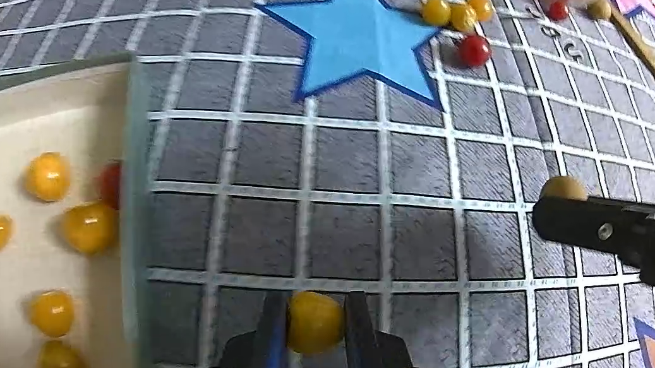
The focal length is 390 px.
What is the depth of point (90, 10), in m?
0.23
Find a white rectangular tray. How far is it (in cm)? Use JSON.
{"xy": [132, 214], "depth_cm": 14.8}
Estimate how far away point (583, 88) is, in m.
0.24
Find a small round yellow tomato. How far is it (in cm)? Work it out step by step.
Pixel: (312, 323)
Endpoints: (314, 353), (317, 292)
Apparent size = √((317 - 314)² + (353 - 292)²) = 61 px
Actual size ≈ 1.8 cm
Distance from the camera = focal length × actual size / apparent size = 390 × 1.8 / 61 = 11.5 cm
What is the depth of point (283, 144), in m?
0.19
